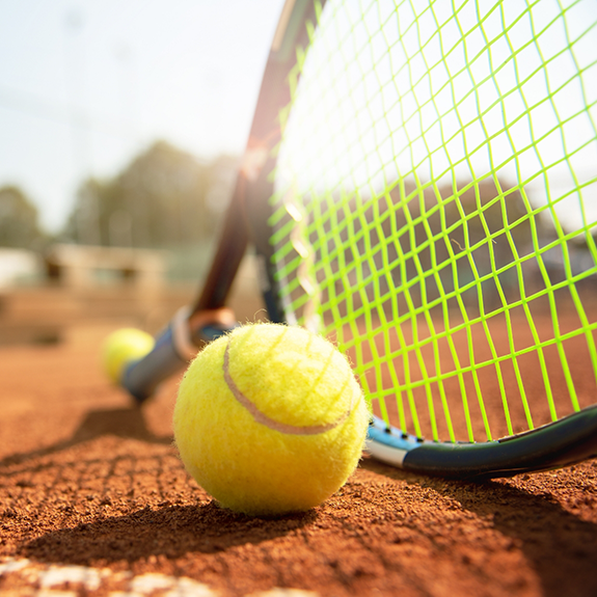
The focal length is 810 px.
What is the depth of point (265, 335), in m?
0.290
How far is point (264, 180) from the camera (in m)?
0.393
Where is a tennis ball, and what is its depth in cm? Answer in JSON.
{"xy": [269, 419], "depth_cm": 27.2}
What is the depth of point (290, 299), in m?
0.385
